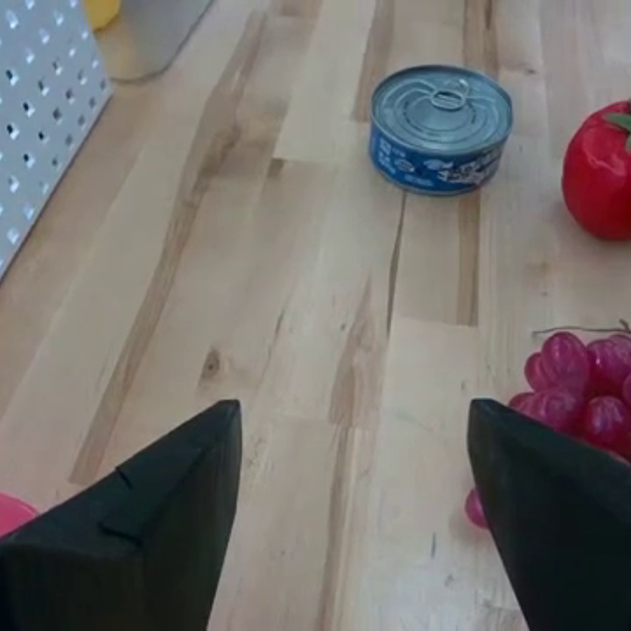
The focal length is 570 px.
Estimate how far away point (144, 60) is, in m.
0.429
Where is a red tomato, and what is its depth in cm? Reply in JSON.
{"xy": [630, 177], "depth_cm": 27.3}
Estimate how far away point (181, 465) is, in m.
0.075
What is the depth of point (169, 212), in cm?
34.0
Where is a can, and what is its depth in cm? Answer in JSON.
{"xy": [439, 104], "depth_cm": 32.5}
